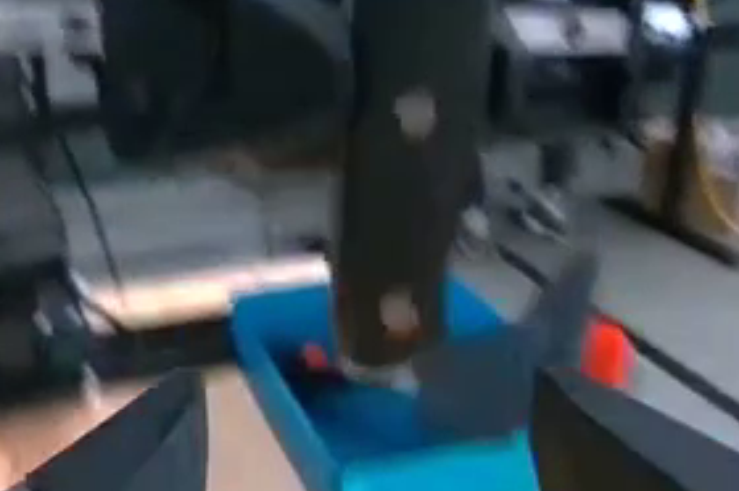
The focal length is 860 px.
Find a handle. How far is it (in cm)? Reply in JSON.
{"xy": [402, 91], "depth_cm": 12.6}
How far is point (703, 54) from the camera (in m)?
2.96
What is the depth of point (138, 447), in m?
0.08
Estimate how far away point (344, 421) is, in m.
0.61
